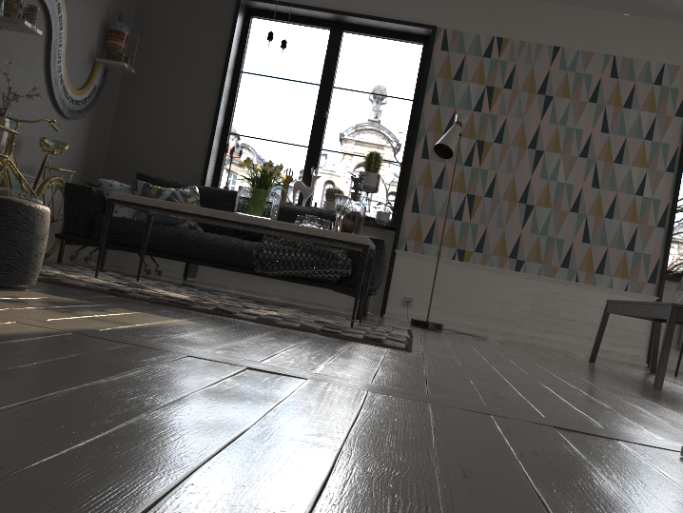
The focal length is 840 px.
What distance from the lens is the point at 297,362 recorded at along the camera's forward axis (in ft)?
8.33

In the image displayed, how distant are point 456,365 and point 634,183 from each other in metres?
4.49

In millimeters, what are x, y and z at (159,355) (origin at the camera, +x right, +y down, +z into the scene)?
(-451, 244, 2100)

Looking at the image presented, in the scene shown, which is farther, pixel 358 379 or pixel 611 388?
pixel 611 388

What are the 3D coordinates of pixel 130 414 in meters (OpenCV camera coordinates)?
(-0.33, 0.25, 1.34)

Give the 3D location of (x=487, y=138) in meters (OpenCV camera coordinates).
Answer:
(1.29, -1.04, 7.38)

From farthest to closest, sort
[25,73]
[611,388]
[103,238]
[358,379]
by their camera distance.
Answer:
1. [25,73]
2. [103,238]
3. [611,388]
4. [358,379]

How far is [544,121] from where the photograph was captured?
734 cm

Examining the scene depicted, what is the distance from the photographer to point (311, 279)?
19.0 feet

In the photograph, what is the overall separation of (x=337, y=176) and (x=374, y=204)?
2142mm

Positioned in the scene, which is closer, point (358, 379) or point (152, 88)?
point (358, 379)

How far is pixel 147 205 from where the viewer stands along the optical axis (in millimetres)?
4584

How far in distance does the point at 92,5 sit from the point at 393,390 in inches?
222

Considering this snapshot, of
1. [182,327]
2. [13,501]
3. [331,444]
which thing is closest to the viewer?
[13,501]

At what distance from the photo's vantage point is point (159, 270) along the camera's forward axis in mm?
7461

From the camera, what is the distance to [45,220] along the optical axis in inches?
130

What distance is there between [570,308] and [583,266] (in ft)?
1.28

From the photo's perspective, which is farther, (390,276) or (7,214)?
(390,276)

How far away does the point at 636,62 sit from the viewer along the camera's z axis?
730 centimetres

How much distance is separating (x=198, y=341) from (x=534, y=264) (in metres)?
5.15

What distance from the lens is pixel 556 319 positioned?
23.8 feet

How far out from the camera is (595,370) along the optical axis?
5012 millimetres

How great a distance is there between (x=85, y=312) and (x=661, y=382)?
116 inches
